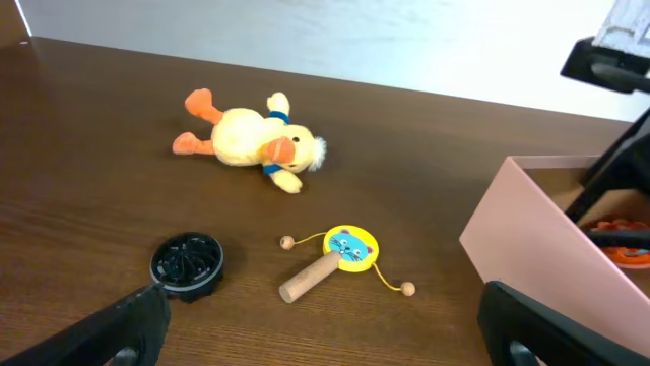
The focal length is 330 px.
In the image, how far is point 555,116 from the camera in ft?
1.942

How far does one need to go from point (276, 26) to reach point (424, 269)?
1.507 feet

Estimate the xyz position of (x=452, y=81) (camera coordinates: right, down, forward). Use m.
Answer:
(0.227, -0.183, 0.589)

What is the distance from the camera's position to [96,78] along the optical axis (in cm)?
49.1

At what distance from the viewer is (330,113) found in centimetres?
49.4

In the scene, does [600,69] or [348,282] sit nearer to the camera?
[600,69]

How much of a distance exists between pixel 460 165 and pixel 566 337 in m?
0.392

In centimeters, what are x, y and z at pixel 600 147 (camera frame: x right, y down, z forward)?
(43.5, -5.7, 51.7)

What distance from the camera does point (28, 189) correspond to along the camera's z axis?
30.6cm

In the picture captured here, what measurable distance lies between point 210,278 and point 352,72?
18.17 inches

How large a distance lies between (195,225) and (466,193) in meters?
0.297

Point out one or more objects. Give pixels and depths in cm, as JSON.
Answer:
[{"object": "duck", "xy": [249, 137], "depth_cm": 33.6}, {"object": "black cap", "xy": [188, 263], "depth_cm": 24.2}, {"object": "rattle drum", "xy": [340, 257], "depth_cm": 27.8}]

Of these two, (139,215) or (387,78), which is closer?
(139,215)

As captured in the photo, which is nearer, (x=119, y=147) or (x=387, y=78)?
(x=119, y=147)

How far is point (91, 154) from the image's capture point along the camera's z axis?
0.357m

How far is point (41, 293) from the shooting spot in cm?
23.3

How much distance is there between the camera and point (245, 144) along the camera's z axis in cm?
33.6

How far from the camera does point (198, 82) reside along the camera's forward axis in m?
0.518
